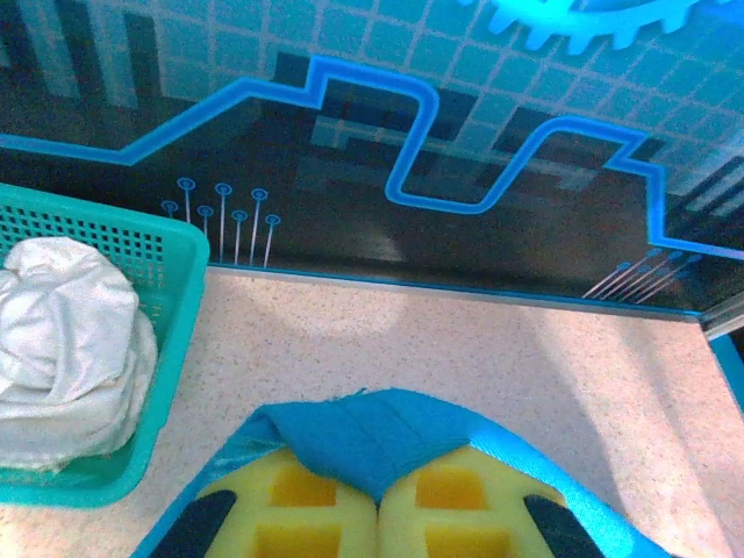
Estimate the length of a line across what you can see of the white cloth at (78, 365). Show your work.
Physical span ≈ 20.6 cm
Edges: (78, 243), (78, 456)
Apparent span = 456 - 243 = 213 px
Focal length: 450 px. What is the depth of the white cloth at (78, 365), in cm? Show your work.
Distance from the camera = focal length * physical span / apparent span = 450 * 20.6 / 213 = 43.5 cm
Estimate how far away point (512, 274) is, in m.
0.656
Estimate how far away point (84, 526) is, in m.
0.395
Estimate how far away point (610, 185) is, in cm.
50.4
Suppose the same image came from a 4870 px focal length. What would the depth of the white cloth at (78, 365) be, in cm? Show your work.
Distance from the camera = focal length * physical span / apparent span = 4870 * 20.6 / 213 = 471.0 cm
